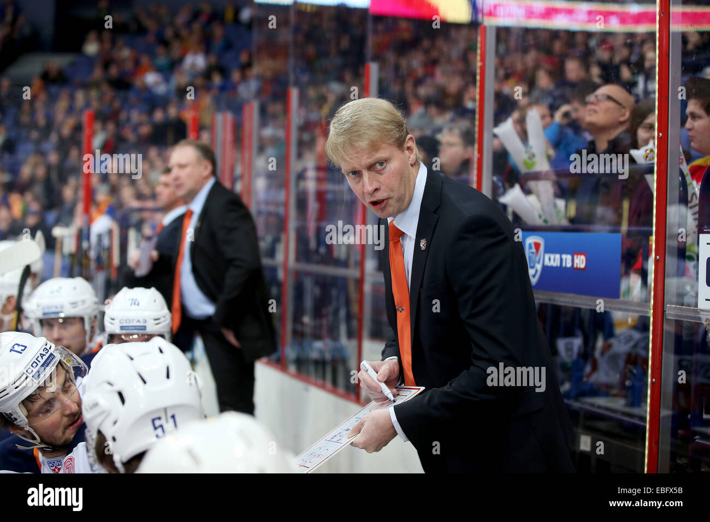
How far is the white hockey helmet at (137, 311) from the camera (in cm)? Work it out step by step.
Edges: (104, 316), (171, 316)
True size ~ 29.5 cm
Size in the image = 171 - 104 = 67 px
Focal length ~ 660 px
Depth = focal length * true size / size in the image = 660 * 29.5 / 67 = 290.6 cm
